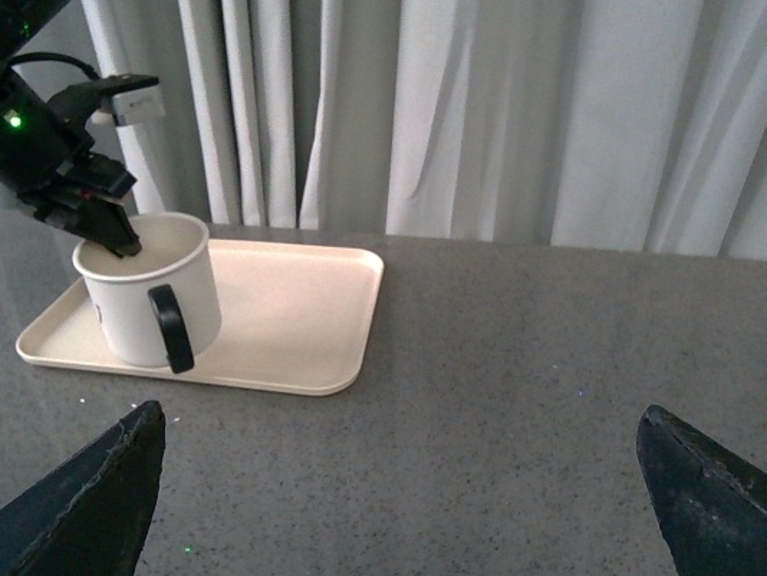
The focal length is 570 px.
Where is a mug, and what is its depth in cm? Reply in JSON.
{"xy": [155, 296], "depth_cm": 40.0}
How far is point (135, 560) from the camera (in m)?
0.088
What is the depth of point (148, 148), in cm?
68.2
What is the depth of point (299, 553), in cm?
33.4
